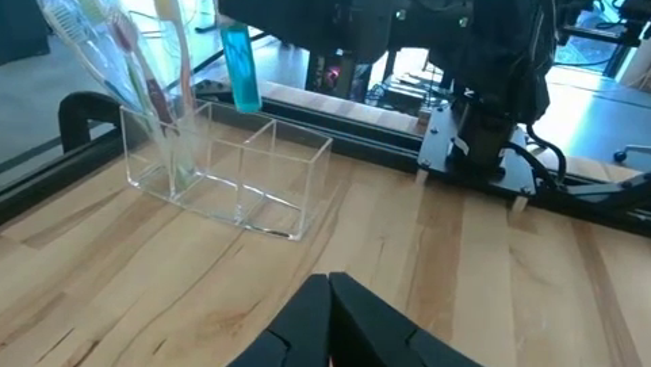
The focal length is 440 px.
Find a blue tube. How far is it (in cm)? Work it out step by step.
Position in the image: (238, 65)
Edge pixels: (232, 21), (250, 113)
Apparent size = sqrt((250 - 232)^2 + (113 - 21)^2) = 94 px
Physical size: about 7.0 cm
Depth = focal length * physical size / apparent size = 440 * 7.0 / 94 = 32.8 cm
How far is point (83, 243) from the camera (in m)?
0.349
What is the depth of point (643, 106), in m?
3.631
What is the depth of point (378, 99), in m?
2.541
